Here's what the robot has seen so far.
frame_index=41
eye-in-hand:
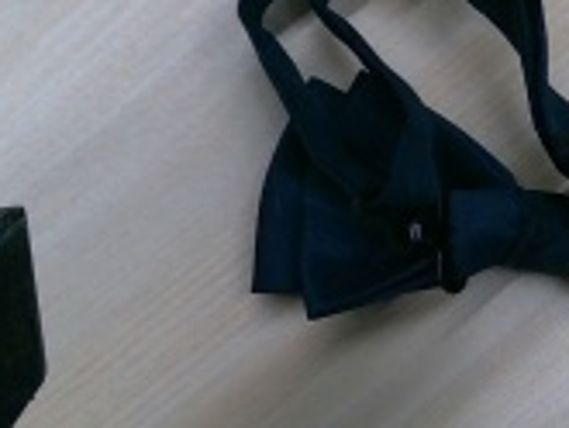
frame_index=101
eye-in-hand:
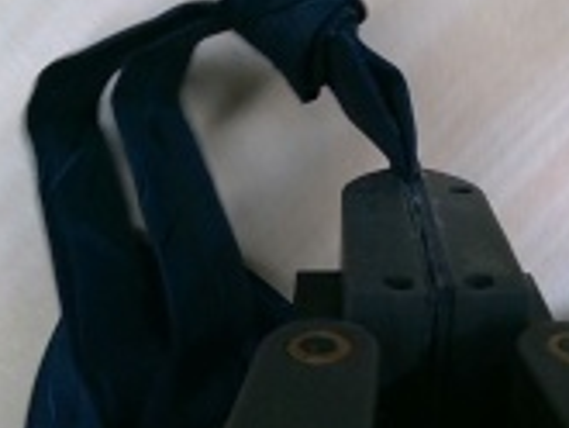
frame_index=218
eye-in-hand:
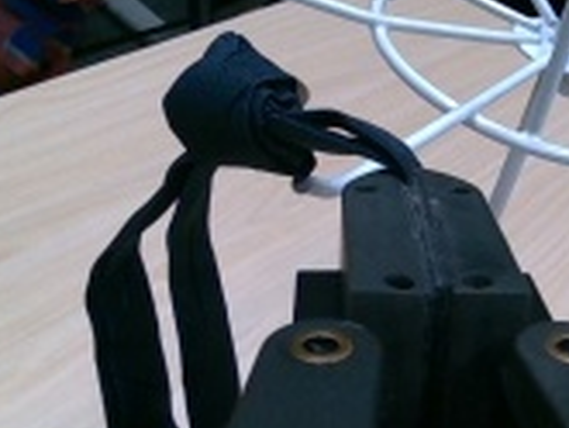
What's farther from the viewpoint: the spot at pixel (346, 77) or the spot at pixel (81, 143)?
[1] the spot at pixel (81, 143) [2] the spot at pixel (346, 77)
2

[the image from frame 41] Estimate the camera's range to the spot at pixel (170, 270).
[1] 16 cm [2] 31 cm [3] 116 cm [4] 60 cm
1

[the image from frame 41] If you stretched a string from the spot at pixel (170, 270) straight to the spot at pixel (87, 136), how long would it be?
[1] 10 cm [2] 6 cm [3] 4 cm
3

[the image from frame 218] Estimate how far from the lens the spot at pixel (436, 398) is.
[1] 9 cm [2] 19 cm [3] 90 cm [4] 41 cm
1

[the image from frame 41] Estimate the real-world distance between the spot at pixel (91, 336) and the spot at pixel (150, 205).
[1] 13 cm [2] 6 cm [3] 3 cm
3

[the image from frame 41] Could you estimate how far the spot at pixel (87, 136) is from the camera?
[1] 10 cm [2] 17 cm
2

